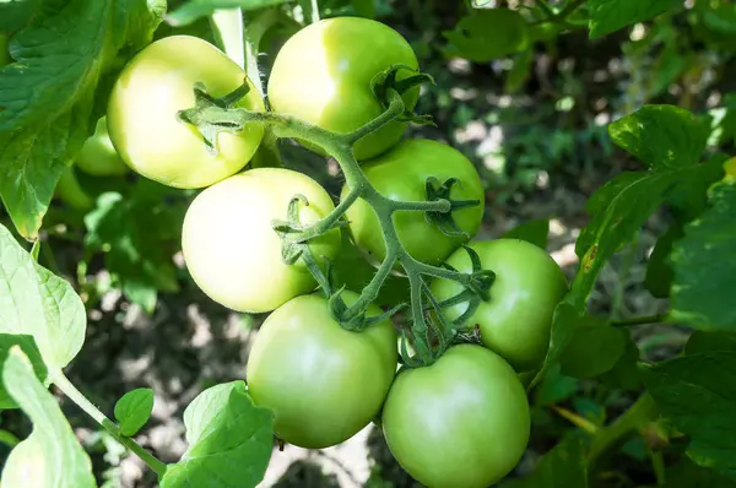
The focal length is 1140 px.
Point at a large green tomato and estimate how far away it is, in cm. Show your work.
Location: (252, 238)
Edge pixels: (204, 291), (308, 177)
Span in the image = sqrt((308 - 204)^2 + (291 - 177)^2) = 154 px
True span: about 6.6 cm
Depth = focal length * true span / span in the image = 1140 * 6.6 / 154 = 48.9 cm
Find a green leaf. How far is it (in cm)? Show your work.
Location: (638, 189)
Edge pixels: (569, 297), (685, 110)
Span in the image = sqrt((685 - 569)^2 + (297 - 110)^2) = 220 px
True span: about 9.8 cm
Depth = focal length * true span / span in the image = 1140 * 9.8 / 220 = 50.8 cm
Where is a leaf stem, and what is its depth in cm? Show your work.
Location: (106, 422)
Edge pixels: (52, 374), (164, 472)
Span in the image = sqrt((164 - 52)^2 + (472 - 374)^2) = 149 px
True span: about 6.2 cm
Depth = focal length * true span / span in the image = 1140 * 6.2 / 149 = 47.4 cm
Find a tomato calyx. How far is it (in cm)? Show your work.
Location: (214, 114)
Edge pixels: (196, 128), (249, 86)
Span in the image = sqrt((249 - 196)^2 + (128 - 86)^2) = 68 px
True span: about 2.8 cm
Depth = focal length * true span / span in the image = 1140 * 2.8 / 68 = 46.9 cm
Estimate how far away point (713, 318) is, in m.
0.387
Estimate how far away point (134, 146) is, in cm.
48.1
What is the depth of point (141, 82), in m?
0.476
